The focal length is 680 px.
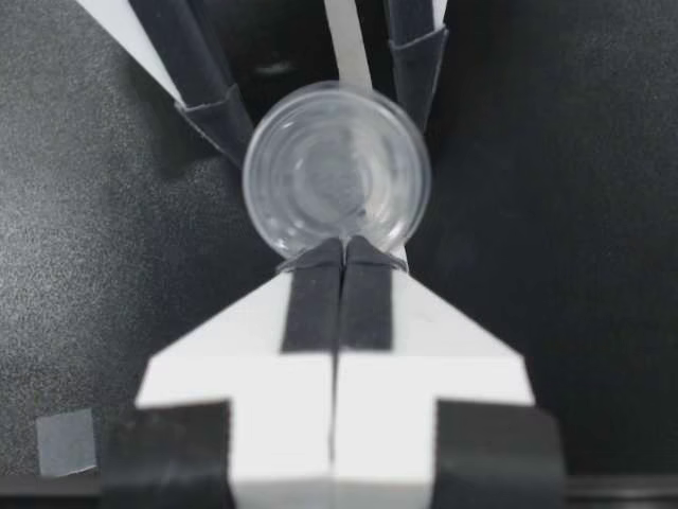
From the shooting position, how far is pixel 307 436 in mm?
63

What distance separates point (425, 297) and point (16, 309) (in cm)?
16.9

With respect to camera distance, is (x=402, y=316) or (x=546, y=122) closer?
(x=402, y=316)

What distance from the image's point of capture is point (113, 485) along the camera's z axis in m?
0.060

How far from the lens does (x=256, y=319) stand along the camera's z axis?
0.082 metres

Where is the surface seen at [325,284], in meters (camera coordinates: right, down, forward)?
(-0.001, 0.003, 0.093)

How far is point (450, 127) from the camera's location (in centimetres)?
19.5

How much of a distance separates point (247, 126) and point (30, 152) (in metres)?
0.088

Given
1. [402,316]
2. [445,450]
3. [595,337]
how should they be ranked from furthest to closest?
[595,337]
[402,316]
[445,450]

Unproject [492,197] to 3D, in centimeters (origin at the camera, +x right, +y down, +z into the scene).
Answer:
(4.4, -1.9, 18.9)

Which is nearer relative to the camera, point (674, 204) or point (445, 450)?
point (445, 450)

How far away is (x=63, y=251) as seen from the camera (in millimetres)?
214

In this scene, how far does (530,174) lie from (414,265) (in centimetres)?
4.1

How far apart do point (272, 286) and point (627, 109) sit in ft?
0.449

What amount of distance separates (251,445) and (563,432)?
13.3cm

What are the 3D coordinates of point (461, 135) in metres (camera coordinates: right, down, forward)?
(0.036, -0.037, 0.194)

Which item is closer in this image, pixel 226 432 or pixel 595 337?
pixel 226 432

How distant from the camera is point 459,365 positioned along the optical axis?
7.0cm

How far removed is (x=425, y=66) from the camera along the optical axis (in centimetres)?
17.0

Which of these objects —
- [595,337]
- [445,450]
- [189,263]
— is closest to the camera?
[445,450]

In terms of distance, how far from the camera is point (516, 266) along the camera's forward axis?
0.184 meters

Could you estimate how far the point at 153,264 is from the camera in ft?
0.679
